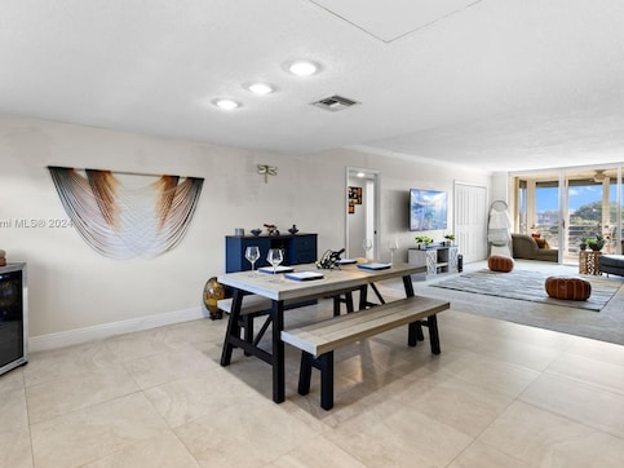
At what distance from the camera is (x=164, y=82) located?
241cm

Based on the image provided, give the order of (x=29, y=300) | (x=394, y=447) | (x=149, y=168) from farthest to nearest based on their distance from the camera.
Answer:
(x=149, y=168) → (x=29, y=300) → (x=394, y=447)

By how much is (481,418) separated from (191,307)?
3.30 meters

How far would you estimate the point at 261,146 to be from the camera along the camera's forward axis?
453 cm

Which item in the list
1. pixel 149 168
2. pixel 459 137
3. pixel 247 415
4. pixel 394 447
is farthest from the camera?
pixel 459 137

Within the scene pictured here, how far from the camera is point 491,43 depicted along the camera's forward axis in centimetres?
181

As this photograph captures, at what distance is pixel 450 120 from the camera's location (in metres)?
3.32

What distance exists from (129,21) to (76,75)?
0.94 m

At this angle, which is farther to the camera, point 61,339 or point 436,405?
point 61,339

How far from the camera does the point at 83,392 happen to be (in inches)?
102

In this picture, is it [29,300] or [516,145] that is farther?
[516,145]

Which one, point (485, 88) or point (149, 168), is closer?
point (485, 88)

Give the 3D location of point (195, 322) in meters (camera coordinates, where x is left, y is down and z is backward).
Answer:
(1.37, 1.04, -4.22)

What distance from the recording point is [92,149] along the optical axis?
3588 mm

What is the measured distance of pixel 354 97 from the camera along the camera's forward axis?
2.69 metres

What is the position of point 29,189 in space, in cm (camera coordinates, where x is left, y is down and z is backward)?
(260, -42, -329)

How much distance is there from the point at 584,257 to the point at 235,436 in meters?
8.09

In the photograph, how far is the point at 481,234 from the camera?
9253 mm

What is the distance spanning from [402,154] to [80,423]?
6072 mm

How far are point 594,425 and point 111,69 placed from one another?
3.66 m

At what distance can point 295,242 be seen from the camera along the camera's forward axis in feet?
16.1

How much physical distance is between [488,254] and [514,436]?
8.35 m

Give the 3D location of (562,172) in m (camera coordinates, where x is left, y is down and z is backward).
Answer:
(-6.18, -1.52, -8.39)
